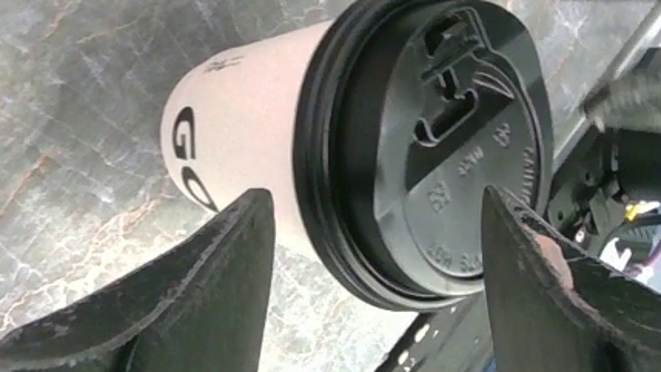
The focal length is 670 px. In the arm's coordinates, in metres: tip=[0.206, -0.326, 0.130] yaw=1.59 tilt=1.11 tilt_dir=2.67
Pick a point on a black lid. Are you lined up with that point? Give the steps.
Black lid: pixel (424, 102)
Where the gripper would land if it went straight down: (361, 202)
Offset right in the image ≈ 0.016 m
Offset up in the image ≈ 0.023 m
Image right, in the arm's axes = (cos(yaw), sin(yaw)) = (cos(1.59), sin(1.59)) = (-0.019, 1.000)
Image up, in the arm's axes = (-sin(yaw), cos(yaw)) = (-1.000, -0.019)
Move = offset right × image right + offset up × image up = 0.016 × (-0.019, 1.000) + 0.023 × (-1.000, -0.019) = (-0.023, 0.016) m
Target = tip + move = (0.206, -0.326) + (-0.023, 0.016) = (0.183, -0.310) m
Length of the move = √((-0.023)² + 0.016²) = 0.028 m
Lined up (within 0.02 m)? 0.028 ≥ 0.02, so no
